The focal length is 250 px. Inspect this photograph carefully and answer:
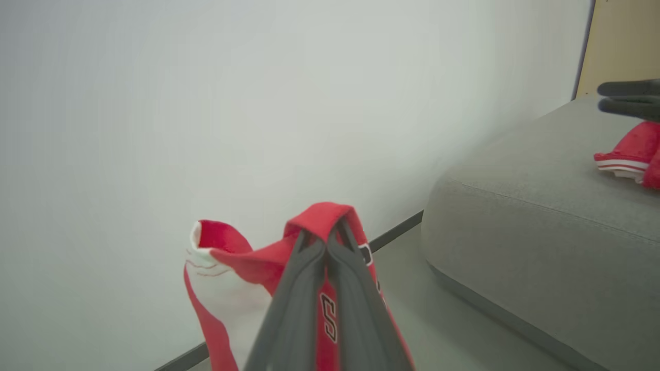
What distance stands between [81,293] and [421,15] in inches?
37.09

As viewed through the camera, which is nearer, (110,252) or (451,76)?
(110,252)

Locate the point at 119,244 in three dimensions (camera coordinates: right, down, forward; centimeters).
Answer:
(-36.0, 11.2, 42.1)

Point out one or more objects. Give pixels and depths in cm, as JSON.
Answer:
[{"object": "seat", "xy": [515, 206], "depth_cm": 41.5}]

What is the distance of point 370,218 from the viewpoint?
769 mm

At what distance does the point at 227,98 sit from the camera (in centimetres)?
46.0

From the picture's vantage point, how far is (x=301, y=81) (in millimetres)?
530

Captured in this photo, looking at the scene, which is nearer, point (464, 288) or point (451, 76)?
point (464, 288)

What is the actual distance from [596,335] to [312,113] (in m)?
0.604

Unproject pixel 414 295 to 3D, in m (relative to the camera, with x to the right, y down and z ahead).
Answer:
(0.223, 0.303, 0.655)

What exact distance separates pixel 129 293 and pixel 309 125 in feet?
1.560

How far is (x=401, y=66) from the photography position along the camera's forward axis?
0.668 metres

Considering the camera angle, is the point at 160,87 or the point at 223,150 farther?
the point at 223,150

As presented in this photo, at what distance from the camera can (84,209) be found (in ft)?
1.252

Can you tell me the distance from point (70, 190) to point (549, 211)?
0.736 metres

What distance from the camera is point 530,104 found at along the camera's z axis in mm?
1202

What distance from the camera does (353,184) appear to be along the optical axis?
2.270 ft

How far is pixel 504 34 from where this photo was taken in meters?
0.899
